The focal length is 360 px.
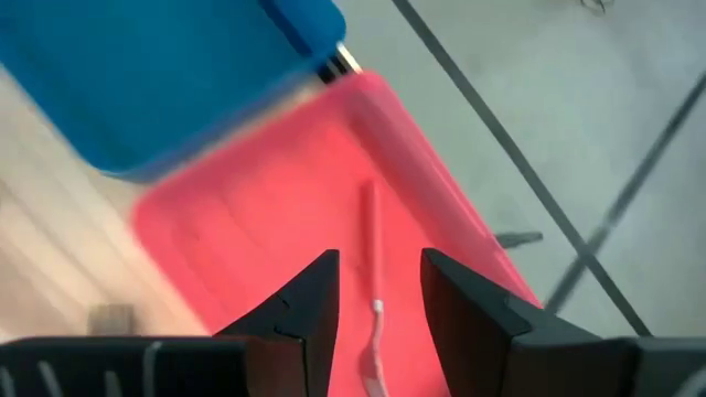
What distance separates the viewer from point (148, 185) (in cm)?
24.4

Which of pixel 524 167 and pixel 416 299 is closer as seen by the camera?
pixel 416 299

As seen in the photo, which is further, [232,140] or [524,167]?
[524,167]

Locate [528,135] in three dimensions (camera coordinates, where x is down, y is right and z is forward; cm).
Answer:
(-29.4, 79.7, 159.4)

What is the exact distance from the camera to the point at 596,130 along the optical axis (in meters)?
1.775

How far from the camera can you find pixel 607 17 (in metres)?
1.997

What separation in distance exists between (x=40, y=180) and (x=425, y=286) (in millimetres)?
252

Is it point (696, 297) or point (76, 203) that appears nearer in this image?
point (76, 203)

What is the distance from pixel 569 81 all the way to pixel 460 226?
1908mm

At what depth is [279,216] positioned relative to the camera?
0.272 m

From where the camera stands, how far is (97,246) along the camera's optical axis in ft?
0.745

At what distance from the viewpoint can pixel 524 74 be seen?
5.439 ft

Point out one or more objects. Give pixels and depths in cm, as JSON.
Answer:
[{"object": "red tray", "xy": [330, 221], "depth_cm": 28.4}]

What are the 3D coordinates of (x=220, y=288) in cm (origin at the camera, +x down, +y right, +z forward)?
(6.1, -9.1, 24.8)

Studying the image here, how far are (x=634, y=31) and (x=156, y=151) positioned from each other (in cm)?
273.2

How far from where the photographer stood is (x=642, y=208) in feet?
5.874

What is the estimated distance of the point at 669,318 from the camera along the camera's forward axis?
1.702 m

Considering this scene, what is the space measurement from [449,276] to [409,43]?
1.525 metres
